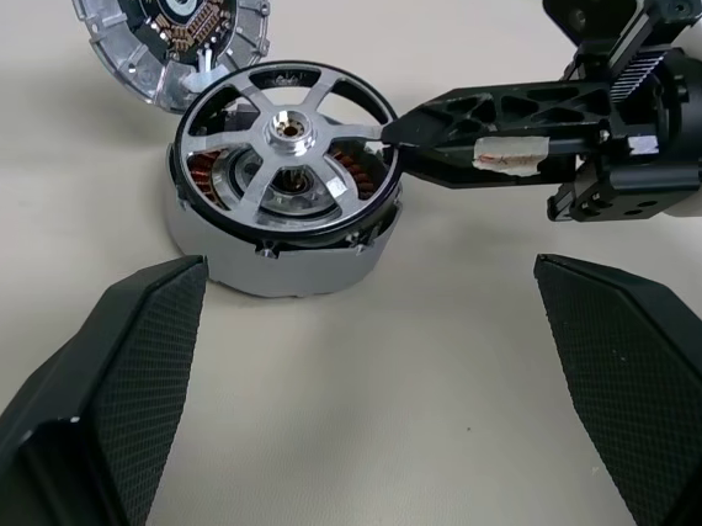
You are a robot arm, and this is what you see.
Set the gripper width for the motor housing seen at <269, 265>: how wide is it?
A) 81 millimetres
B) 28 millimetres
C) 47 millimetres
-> A) 81 millimetres
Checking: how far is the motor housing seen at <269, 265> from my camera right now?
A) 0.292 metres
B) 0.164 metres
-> B) 0.164 metres
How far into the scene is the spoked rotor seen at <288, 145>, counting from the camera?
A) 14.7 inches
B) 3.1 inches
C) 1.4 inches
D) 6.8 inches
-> D) 6.8 inches
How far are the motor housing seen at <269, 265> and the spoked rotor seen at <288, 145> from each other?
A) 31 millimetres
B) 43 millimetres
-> B) 43 millimetres
